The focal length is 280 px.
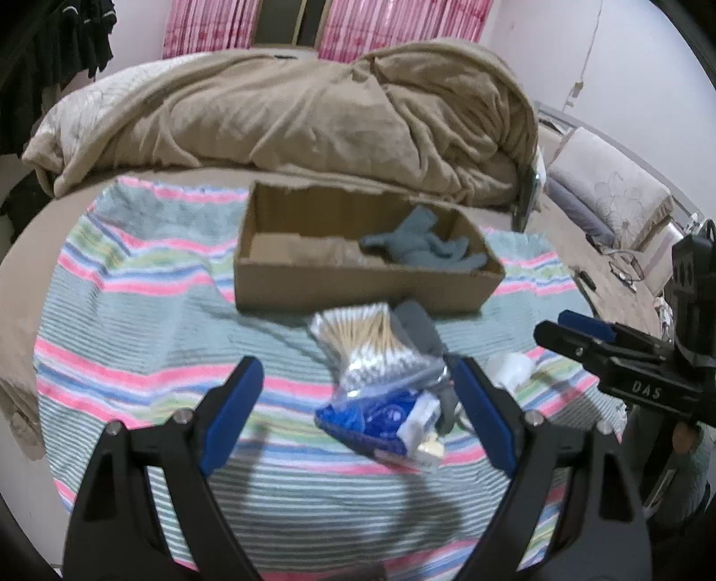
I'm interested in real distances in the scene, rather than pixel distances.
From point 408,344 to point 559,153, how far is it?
1674 mm

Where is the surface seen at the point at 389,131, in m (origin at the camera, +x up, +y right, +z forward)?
(0.311, 0.065, 0.471)

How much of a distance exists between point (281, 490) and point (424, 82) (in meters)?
0.696

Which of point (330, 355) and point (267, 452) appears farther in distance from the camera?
point (330, 355)

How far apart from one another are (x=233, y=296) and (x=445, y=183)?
1.640ft

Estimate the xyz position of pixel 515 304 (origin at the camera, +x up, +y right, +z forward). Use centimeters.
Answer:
(-1.9, 20.8, 31.6)

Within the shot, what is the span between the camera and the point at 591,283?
526mm

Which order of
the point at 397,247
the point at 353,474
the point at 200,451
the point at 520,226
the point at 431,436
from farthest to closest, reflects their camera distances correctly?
the point at 520,226, the point at 397,247, the point at 431,436, the point at 353,474, the point at 200,451

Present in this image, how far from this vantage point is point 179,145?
15.19 inches

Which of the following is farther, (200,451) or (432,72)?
(432,72)

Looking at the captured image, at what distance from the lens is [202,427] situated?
0.214 ft

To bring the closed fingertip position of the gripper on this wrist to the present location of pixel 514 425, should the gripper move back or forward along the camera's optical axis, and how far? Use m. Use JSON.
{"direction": "back", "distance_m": 0.065}

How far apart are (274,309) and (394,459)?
151mm

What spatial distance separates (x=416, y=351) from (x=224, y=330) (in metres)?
0.156

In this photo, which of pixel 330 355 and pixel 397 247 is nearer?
pixel 330 355

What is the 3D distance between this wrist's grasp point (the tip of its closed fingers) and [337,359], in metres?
0.081

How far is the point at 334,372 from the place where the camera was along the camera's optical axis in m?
0.217

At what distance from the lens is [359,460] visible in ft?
0.503

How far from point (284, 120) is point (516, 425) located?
1.716ft

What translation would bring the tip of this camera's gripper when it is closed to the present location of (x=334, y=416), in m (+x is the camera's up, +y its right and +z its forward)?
(-0.048, -0.014, 0.036)

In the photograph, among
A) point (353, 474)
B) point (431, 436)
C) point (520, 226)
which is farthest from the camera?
point (520, 226)

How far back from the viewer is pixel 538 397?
8.35 inches

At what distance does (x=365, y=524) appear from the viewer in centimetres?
11.2

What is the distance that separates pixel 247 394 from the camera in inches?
3.71

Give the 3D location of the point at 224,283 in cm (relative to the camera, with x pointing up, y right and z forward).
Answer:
(0.6, -12.7, 24.4)

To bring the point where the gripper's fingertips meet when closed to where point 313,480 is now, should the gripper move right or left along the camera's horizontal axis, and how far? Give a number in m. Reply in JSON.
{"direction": "left", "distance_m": 0.023}

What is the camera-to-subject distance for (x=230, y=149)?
0.430 meters
